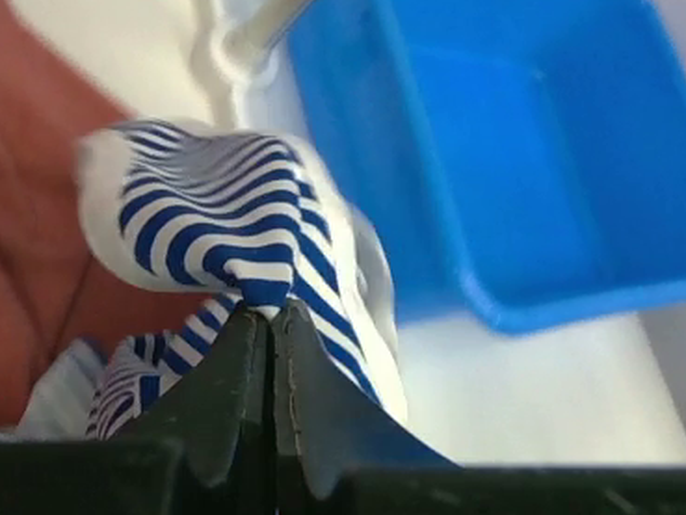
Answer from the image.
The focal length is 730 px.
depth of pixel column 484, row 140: 678 millimetres.
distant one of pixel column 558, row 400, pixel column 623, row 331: Pixel column 623, row 331.
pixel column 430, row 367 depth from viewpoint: 548 millimetres.
